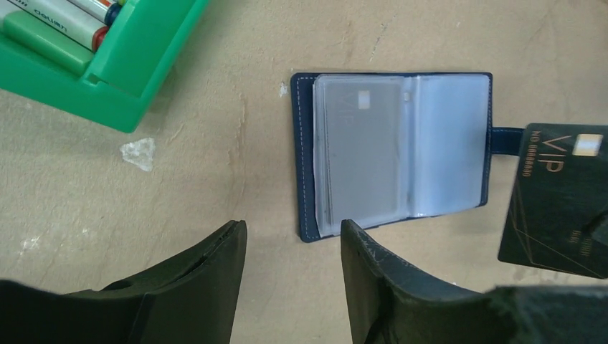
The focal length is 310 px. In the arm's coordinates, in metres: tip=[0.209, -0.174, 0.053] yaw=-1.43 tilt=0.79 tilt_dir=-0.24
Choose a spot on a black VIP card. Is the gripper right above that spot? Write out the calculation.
Black VIP card: pixel (558, 208)
Spot straight below the gripper: (270, 208)
Error right in the picture ≈ 0.136 m
Error up in the picture ≈ 0.007 m
Picture right, in the arm's axes = (cos(yaw), sin(yaw)) = (cos(-1.43), sin(-1.43)) = (0.140, -0.990)
Picture up, in the arm's axes = (-sin(yaw), cos(yaw)) = (0.990, 0.140)
Move = error right × picture right + error up × picture up = 0.136 × (0.140, -0.990) + 0.007 × (0.990, 0.140) = (0.026, -0.134) m
New position = tip + move = (0.209, -0.174) + (0.026, -0.134) = (0.235, -0.308) m
Length of the move = √(0.026² + (-0.134)²) = 0.136 m
Lined up (within 0.02 m)? 0.136 ≥ 0.02, so no
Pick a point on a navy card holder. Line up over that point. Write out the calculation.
Navy card holder: pixel (398, 140)
Spot straight below the gripper: (270, 208)
Error right in the picture ≈ 0.085 m
Error up in the picture ≈ 0.043 m
Picture right, in the arm's axes = (cos(yaw), sin(yaw)) = (cos(-1.43), sin(-1.43)) = (0.140, -0.990)
Picture up, in the arm's axes = (-sin(yaw), cos(yaw)) = (0.990, 0.140)
Move = error right × picture right + error up × picture up = 0.085 × (0.140, -0.990) + 0.043 × (0.990, 0.140) = (0.054, -0.078) m
New position = tip + move = (0.209, -0.174) + (0.054, -0.078) = (0.263, -0.252) m
Length of the move = √(0.054² + (-0.078)²) = 0.095 m
Lined up to begin with (within 0.02 m)? 0.095 ≥ 0.02, so no
